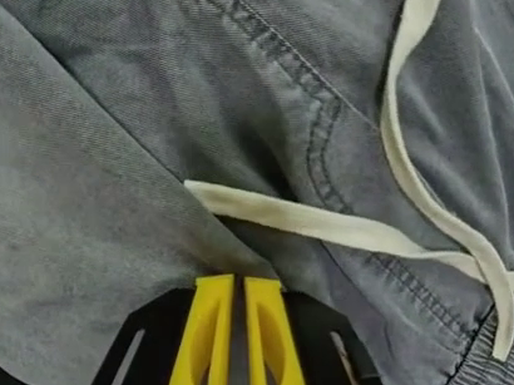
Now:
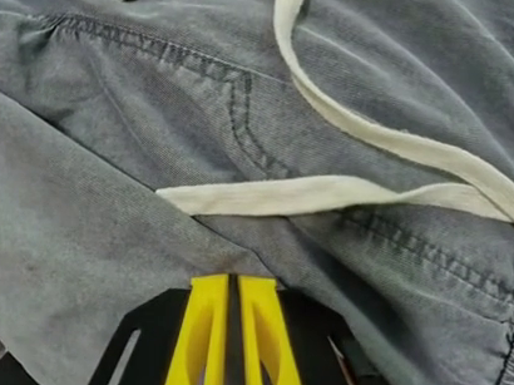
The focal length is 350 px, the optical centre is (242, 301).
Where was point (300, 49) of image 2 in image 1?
[398, 95]
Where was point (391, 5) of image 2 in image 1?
[477, 84]
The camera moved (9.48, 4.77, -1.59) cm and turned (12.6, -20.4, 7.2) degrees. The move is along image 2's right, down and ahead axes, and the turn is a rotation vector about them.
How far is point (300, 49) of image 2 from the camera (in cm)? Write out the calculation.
Match in image 1: (398, 95)
Lens distortion: too large to triangulate
Depth ≈ 16.5 cm
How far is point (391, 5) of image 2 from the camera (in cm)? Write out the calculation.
Match in image 1: (477, 84)
Lens distortion: too large to triangulate
Depth ≈ 14.7 cm
